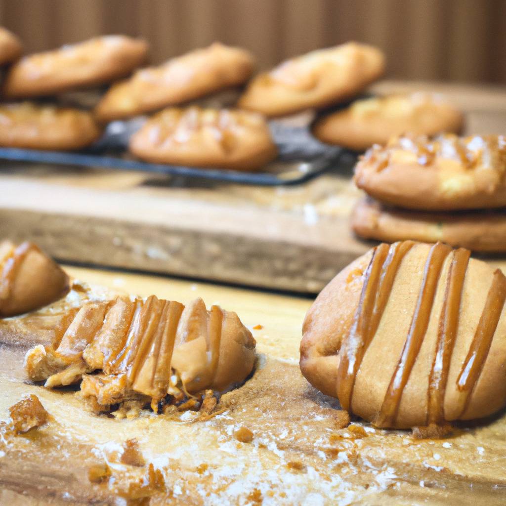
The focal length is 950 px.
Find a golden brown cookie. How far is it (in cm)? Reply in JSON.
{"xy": [146, 352], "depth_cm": 28.1}
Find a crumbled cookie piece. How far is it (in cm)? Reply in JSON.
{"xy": [145, 485], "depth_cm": 25.6}
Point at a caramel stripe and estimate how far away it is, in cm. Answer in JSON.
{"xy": [413, 335], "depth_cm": 27.3}
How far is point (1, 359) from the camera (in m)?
0.31
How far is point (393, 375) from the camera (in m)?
0.27
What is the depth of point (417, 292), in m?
0.28
